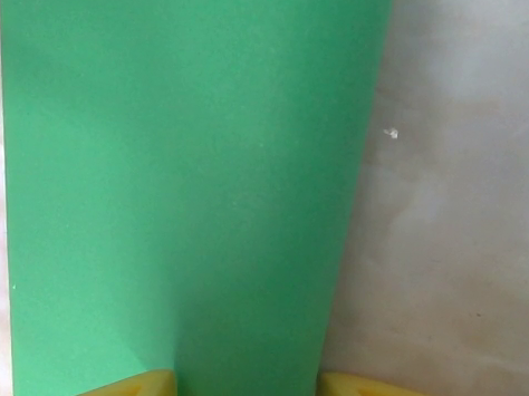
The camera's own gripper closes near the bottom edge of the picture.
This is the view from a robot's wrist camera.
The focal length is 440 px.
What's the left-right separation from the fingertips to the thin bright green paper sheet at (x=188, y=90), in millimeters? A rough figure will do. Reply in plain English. It comes to 12 mm left.
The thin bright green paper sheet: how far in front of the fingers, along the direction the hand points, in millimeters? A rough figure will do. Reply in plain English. Approximately 17 mm.
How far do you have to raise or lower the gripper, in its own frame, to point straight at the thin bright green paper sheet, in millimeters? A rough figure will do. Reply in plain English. 59 mm up.
